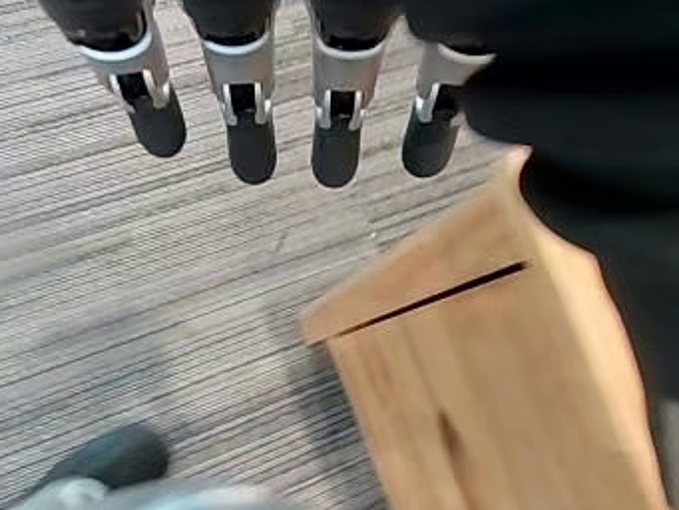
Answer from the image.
pixel [120, 92] camera depth: 15.5 centimetres
pixel [208, 40] z distance from camera: 13.1 centimetres
farther-by pixel [628, 417] vs pixel [644, 267]: 18.7 centimetres
pixel [18, 331] depth estimate: 50.7 centimetres
pixel [353, 210] z distance from camera: 60.2 centimetres
